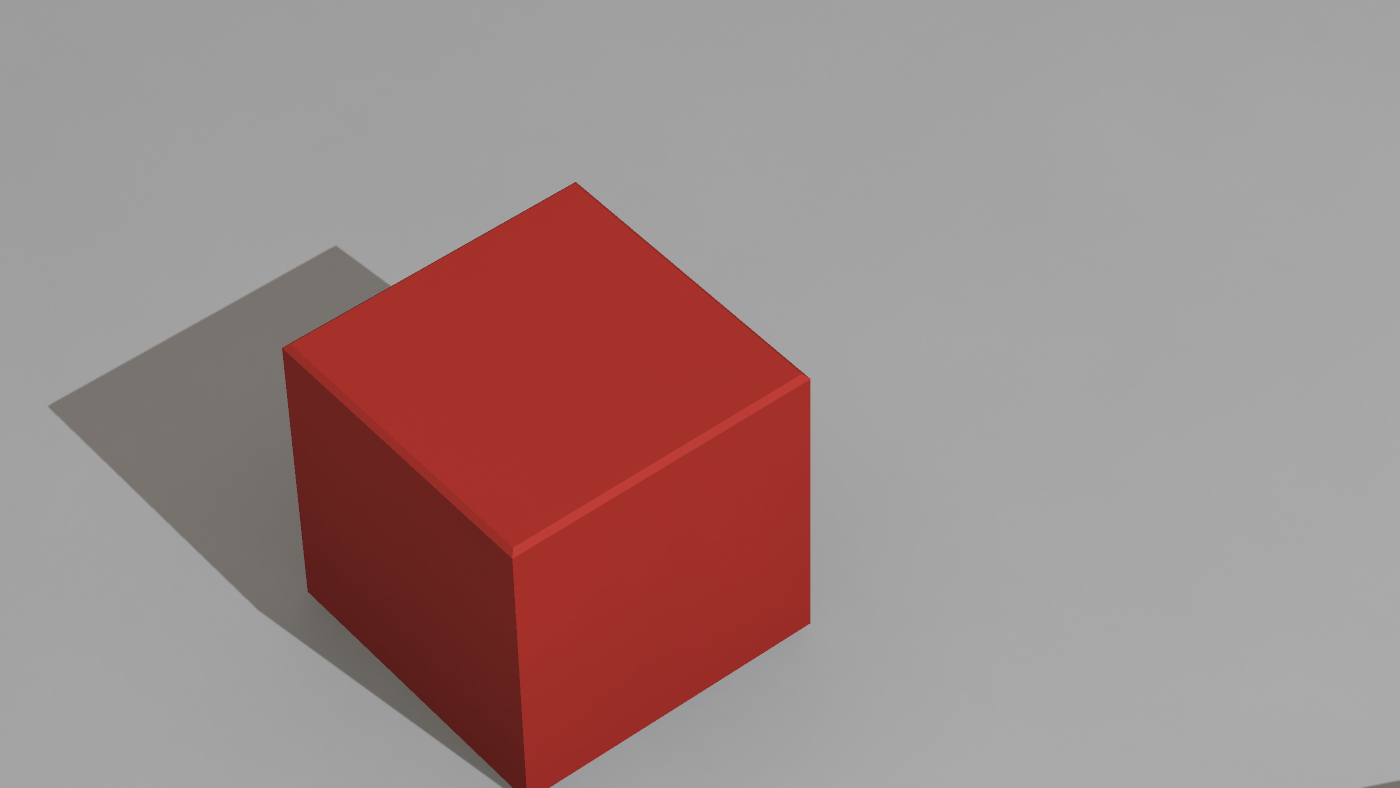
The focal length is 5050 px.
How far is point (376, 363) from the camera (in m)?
0.691
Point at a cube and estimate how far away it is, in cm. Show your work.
Location: (552, 486)
Opposite edges: (422, 268), (692, 696)
Apparent size = sqrt((692 - 422)^2 + (696 - 268)^2) = 506 px
Real size: about 7.2 cm
Distance = focal length * real size / apparent size = 5050 * 7.2 / 506 = 71.9 cm
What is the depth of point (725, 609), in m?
0.707
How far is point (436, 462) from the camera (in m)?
0.677
